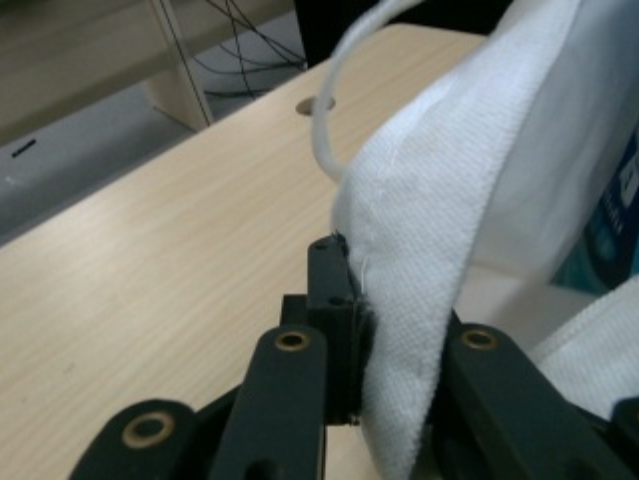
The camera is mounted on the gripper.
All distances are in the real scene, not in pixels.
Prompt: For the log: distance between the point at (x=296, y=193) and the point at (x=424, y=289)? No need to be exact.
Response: My estimate is 35 cm.

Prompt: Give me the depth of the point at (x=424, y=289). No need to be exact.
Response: Approximately 8 cm.

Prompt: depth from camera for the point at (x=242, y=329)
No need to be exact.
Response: About 32 cm.

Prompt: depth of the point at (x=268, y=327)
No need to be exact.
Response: Somewhere near 31 cm.

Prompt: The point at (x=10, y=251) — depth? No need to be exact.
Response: It's about 43 cm away.

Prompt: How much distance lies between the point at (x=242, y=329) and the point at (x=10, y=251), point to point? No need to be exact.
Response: Roughly 28 cm.

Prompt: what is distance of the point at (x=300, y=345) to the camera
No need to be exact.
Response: Looks like 7 cm.

